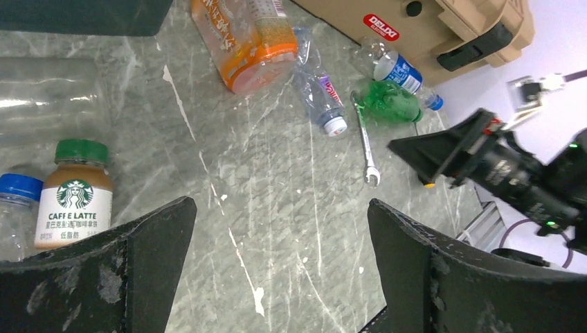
The latte bottle at (75, 198) lies ahead of the gripper tips, along the gripper axis, by 5.2 centimeters.
The lateral offset of the latte bottle at (75, 198) from the gripper fingertips is 17.4 centimeters to the left.
